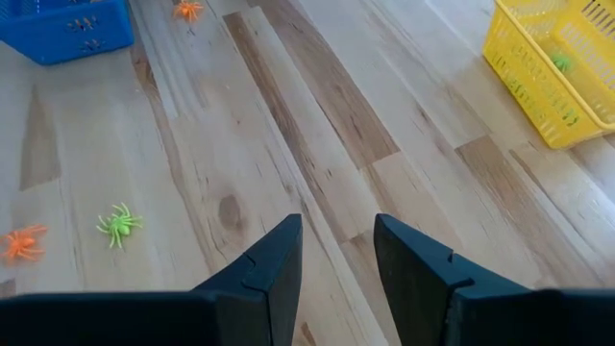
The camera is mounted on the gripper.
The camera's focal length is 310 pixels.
Should a rope on the light green spider at (118, 225) be pulled rightwards to centre it in the frame? Answer: Yes.
Using pixel coordinates with the origin at the top-left corner, does the light green spider at (118, 225) have a smaller x value than the orange spider at (20, 238)? Answer: No.
